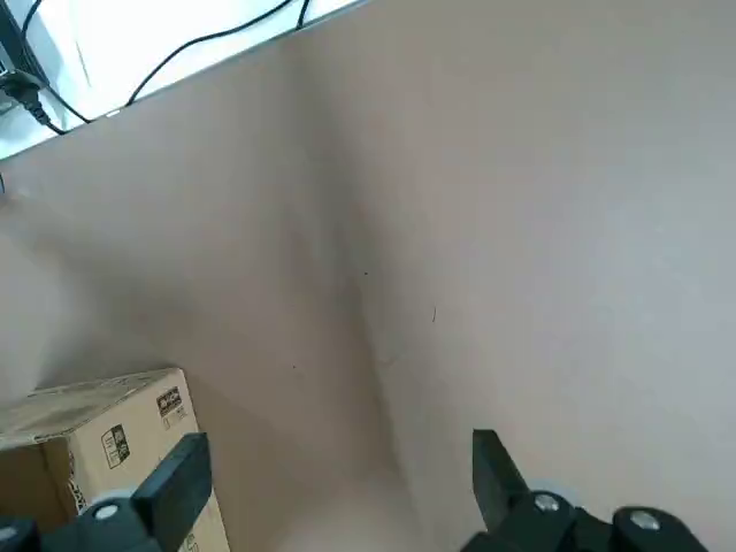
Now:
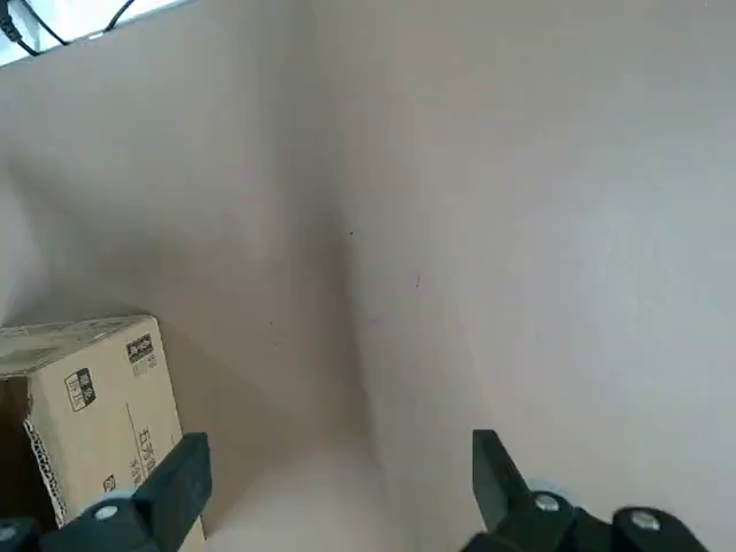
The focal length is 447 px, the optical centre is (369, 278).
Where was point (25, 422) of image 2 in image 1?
[69, 482]
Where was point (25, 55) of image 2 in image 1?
[53, 135]
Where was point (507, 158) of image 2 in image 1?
[508, 187]
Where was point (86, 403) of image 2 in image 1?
[121, 459]
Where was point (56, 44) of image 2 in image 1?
[81, 123]
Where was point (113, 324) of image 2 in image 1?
[142, 379]
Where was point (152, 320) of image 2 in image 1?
[179, 372]
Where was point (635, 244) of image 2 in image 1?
[644, 259]
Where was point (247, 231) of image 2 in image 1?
[265, 279]
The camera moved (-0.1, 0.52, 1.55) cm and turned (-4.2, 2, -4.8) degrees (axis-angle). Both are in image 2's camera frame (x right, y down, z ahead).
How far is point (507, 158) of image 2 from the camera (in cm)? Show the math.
In image 1: (508, 187)
Lens distortion: small
Corrected for the turn = (508, 187) rotated by (4.2, -2, 4.8) degrees = (502, 165)
Shift in y = 165 - 158 = 7 px, too small to triangulate
Depth ≈ 50.1 cm
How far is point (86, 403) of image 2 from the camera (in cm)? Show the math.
In image 1: (121, 459)
Lens distortion: small
Corrected for the turn = (121, 459) rotated by (4.2, -2, 4.8) degrees = (94, 404)
Shift in x = 94 - 86 = 8 px, too small to triangulate
Depth ≈ 43.9 cm
